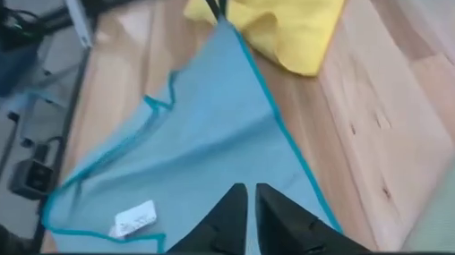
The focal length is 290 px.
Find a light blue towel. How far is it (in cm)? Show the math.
Location: (204, 140)
Edges: (56, 240), (283, 122)
Span in the image = √((283 − 56)² + (240 − 122)²) = 256 px
True span ≈ 33.2 cm
Distance from the camera = focal length × true span ÷ span in the image = 290 × 33.2 ÷ 256 = 37.6 cm
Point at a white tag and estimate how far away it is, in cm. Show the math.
Location: (141, 216)
Edges: (115, 227), (154, 210)
Span in the image = √((154 − 115)² + (227 − 210)²) = 43 px
True span ≈ 5.4 cm
Distance from the camera = focal length × true span ÷ span in the image = 290 × 5.4 ÷ 43 = 36.4 cm
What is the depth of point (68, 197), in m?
0.410
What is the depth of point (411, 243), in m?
0.245
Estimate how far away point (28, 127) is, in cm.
198.1
